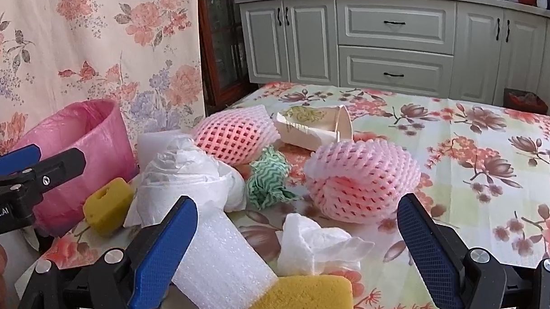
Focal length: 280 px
The small dark bin seen at (513, 99) should sit in the middle of the final image. Trimming is not allowed, only adding canvas: which side, right or left? Answer: Right
Should the camera pan left to bring the small dark bin seen at (513, 99) to the centre of the shot? Answer: No
